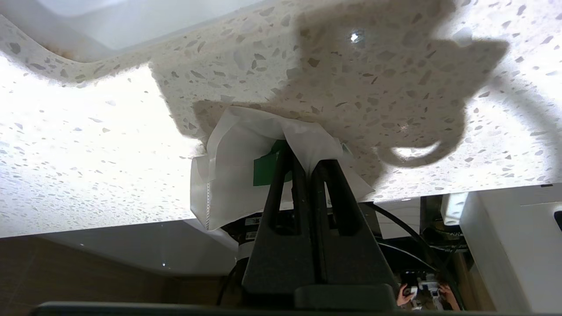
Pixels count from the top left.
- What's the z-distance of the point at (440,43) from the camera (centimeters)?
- Maybe 8.5 centimeters.
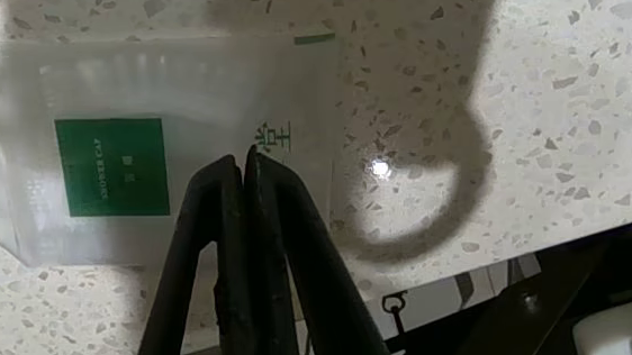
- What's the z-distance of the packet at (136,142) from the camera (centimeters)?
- Maybe 18.6 centimeters.
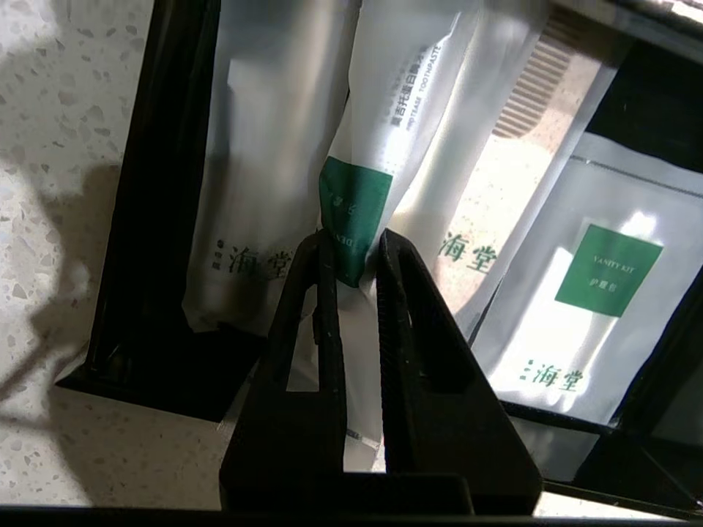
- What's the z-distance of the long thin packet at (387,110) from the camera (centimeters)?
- Maybe 11.6 centimeters.
